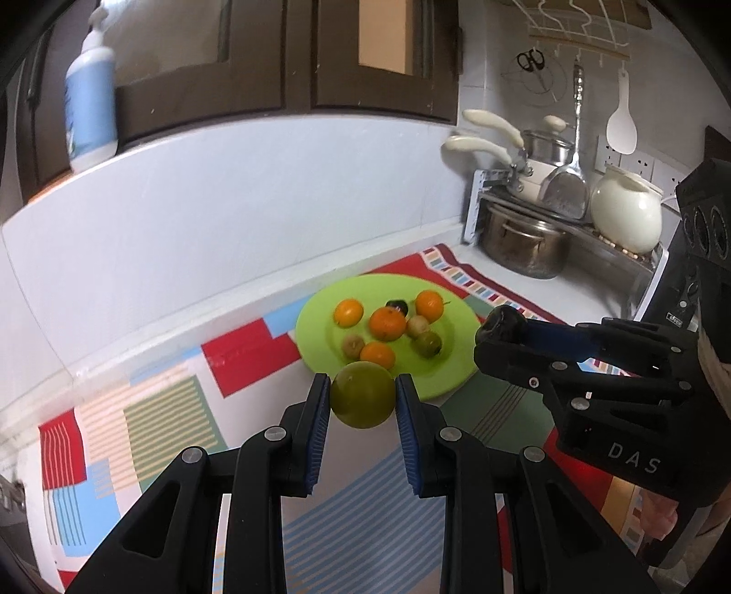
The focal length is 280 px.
What's the depth of the lime-green plate at (320, 320) in this frame? About 33.0 cm
Find out if the round green fruit at (363, 394) is farther than 8 cm from the camera
Yes or no? Yes
The avocado at (500, 322): more than 10 cm from the lens or not? Yes or no? Yes
how far between the surface at (163, 298) and the lime-green plate at (320, 320) About 18.7 cm
The steel pot at (521, 247) is how far from the camera? About 43.8 cm
Not the pixel distance, the real one: how far is the steel pot at (521, 247) from the avocado at (500, 322)? About 39.0 cm
